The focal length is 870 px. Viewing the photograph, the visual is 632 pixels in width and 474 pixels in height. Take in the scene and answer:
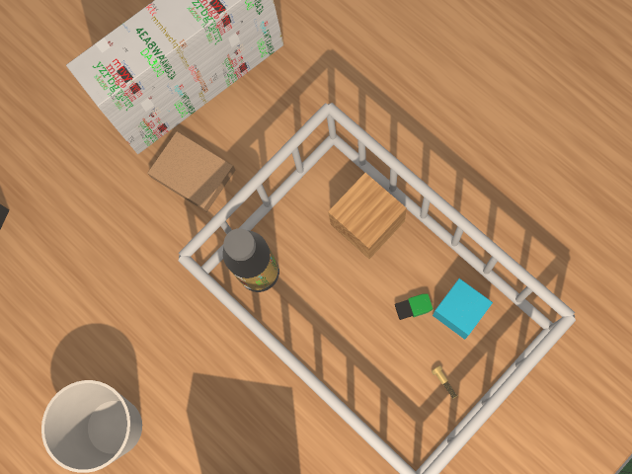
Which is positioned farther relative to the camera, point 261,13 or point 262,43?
point 262,43

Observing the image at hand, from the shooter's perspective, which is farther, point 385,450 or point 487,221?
point 487,221

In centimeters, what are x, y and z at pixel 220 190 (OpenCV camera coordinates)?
(-11.2, -5.5, 102.2)

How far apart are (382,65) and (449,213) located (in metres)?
0.249

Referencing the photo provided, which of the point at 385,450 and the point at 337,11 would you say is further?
the point at 337,11

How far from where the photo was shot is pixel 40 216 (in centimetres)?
103.5

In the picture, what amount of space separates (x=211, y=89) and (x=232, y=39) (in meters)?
0.085

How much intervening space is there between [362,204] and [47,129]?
0.403 meters

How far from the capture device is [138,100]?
0.938 metres

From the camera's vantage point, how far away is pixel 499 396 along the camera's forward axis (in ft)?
2.770

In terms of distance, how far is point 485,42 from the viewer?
104.7 cm

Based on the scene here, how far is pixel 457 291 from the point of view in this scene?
93.8cm

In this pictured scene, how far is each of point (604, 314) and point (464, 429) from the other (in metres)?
0.238

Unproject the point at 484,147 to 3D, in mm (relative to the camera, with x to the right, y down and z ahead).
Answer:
(196, -104, 1018)

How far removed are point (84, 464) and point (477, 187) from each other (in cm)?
52.6

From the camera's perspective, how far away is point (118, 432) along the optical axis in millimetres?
968

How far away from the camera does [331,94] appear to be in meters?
1.045

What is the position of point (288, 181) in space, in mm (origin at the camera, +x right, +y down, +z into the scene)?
(-31, -65, 1010)

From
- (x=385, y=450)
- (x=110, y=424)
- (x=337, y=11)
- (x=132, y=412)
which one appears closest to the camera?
(x=385, y=450)

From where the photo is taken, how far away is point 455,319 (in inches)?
36.68

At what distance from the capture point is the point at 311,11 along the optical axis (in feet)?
3.515

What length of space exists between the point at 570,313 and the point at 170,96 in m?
0.489

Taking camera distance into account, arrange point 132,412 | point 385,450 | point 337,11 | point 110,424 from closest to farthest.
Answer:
point 385,450 < point 132,412 < point 110,424 < point 337,11
